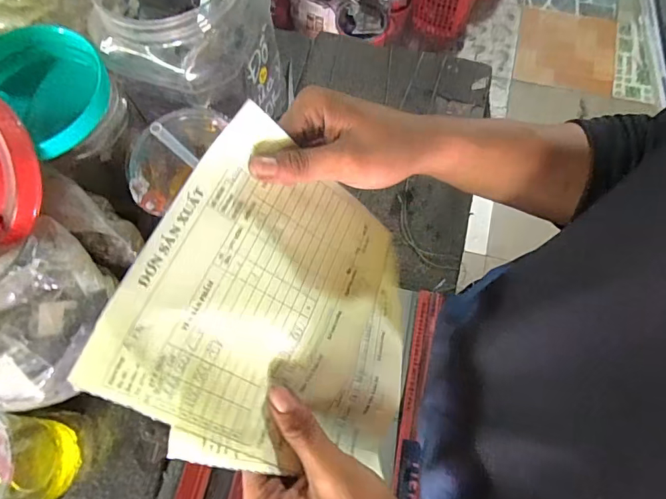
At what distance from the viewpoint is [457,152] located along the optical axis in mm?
348

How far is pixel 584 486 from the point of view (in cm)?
21.6

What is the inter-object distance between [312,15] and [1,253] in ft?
5.659

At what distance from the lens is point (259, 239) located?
311 mm

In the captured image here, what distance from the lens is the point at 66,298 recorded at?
0.417 meters

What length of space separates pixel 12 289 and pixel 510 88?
1983mm

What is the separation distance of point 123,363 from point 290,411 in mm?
106

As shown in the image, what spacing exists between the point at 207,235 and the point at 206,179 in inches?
1.44

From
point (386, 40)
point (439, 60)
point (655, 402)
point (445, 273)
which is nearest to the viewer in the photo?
point (655, 402)

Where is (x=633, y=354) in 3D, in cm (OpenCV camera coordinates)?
(14.5, 5.1, 22.3)

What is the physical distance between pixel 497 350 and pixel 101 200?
44.4cm

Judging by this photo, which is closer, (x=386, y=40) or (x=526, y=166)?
(x=526, y=166)

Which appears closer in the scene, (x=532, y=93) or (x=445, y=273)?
(x=445, y=273)

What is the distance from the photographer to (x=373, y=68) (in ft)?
2.091

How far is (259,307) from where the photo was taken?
0.993 feet

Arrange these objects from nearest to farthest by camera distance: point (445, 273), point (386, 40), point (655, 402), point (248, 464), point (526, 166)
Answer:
1. point (655, 402)
2. point (248, 464)
3. point (526, 166)
4. point (445, 273)
5. point (386, 40)

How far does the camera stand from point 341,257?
344mm

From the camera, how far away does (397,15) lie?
1848mm

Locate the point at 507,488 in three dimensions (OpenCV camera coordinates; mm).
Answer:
(103, 141, 272)

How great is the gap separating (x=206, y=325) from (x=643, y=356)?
0.235 metres

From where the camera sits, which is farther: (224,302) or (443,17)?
(443,17)

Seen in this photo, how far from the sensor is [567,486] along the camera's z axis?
22.5cm

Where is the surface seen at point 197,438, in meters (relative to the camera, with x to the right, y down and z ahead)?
(-0.079, 0.110, 0.269)
